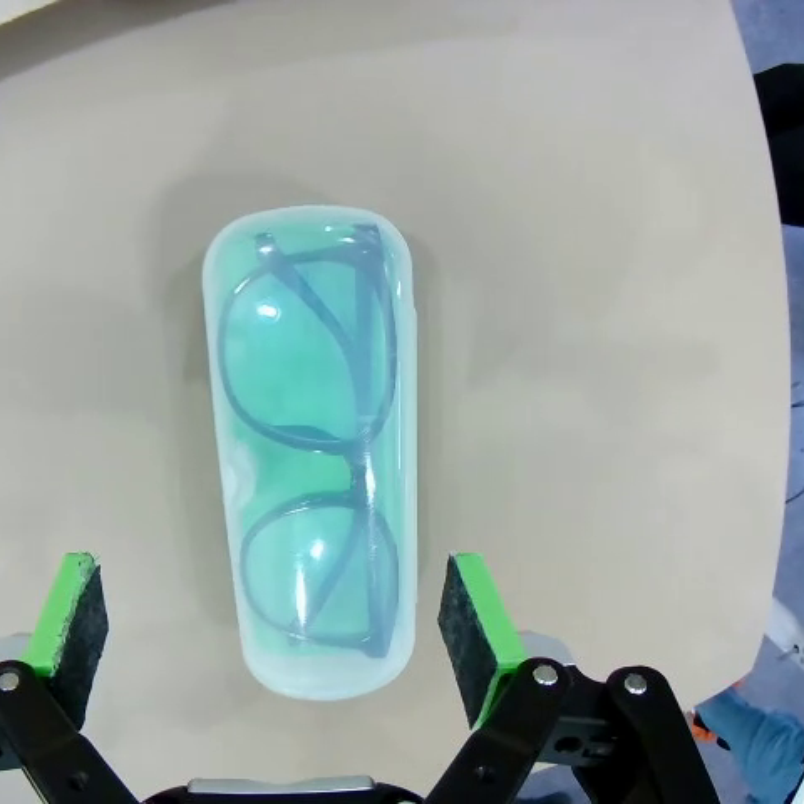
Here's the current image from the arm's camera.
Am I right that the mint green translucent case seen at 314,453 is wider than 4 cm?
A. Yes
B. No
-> A
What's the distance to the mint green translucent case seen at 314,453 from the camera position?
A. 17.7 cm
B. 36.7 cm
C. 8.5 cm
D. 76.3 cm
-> A
